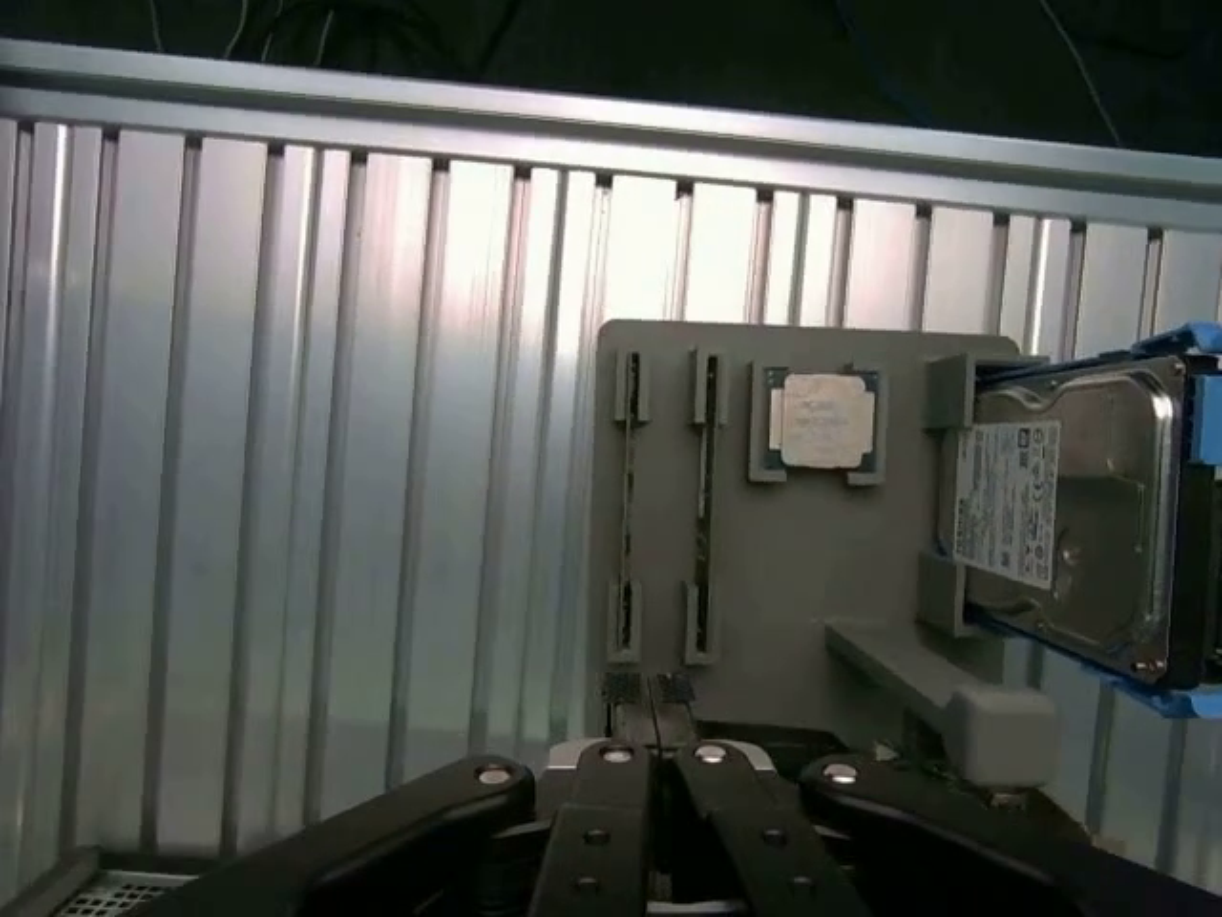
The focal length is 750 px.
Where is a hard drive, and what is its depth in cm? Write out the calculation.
Location: (1079, 526)
Opposite edges: (1077, 363), (1077, 654)
Apparent span = 654 − 363 = 291 px
Physical span ≈ 10.2 cm
Depth = focal length × physical span / apparent span = 750 × 10.2 / 291 = 26.3 cm
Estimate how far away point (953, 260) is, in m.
0.371
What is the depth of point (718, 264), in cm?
36.9
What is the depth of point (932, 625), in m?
0.349
